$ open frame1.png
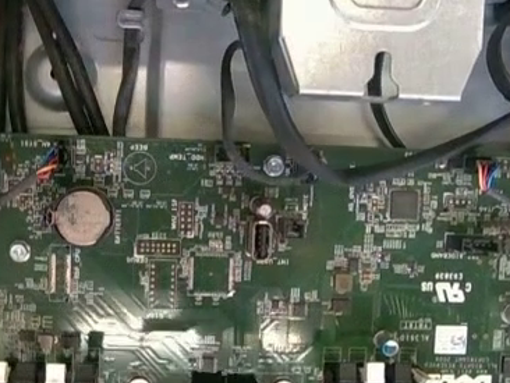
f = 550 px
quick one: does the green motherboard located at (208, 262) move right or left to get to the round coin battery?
left
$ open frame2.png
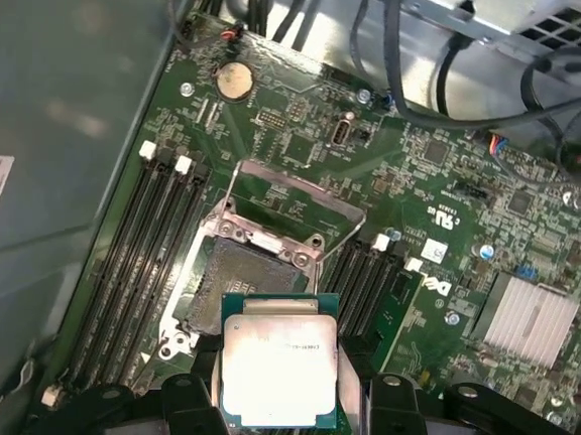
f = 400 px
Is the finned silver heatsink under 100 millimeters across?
yes
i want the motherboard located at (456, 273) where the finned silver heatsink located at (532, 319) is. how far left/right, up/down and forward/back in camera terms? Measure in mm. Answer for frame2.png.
right 41 millimeters, then down 25 millimeters, then back 9 millimeters
